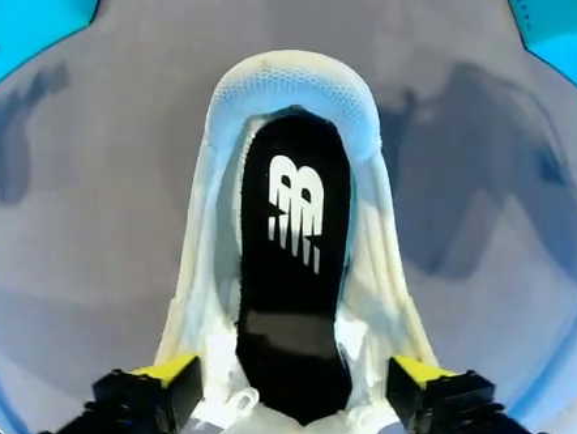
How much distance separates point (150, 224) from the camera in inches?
6.91

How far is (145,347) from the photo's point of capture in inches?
7.42

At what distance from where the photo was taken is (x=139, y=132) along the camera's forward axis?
16.6cm

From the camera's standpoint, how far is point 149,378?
0.227 ft

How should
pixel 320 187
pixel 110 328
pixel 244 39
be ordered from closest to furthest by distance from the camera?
pixel 320 187, pixel 244 39, pixel 110 328

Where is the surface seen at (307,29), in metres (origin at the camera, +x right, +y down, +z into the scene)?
(0.012, -0.134, 0.162)

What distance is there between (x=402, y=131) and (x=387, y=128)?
0.040 ft

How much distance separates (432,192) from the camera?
7.21 inches

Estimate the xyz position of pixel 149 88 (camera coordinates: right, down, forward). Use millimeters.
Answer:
(-97, -94, 162)

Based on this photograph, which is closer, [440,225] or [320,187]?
[320,187]

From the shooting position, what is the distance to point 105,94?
0.522 ft

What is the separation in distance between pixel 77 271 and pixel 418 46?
324 mm

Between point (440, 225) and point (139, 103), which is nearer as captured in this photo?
point (139, 103)

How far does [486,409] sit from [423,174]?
0.529ft

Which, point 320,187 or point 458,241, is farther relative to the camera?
point 458,241

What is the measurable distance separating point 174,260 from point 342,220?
12.0 centimetres

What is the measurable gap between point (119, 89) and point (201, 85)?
0.066 meters

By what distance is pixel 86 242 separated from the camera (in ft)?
0.569

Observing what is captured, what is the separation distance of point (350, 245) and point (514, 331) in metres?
0.261

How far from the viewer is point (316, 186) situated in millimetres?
132

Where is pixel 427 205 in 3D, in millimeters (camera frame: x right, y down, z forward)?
(102, -11, 184)

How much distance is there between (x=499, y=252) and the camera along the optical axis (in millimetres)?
194

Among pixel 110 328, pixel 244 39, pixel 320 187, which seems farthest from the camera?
pixel 110 328
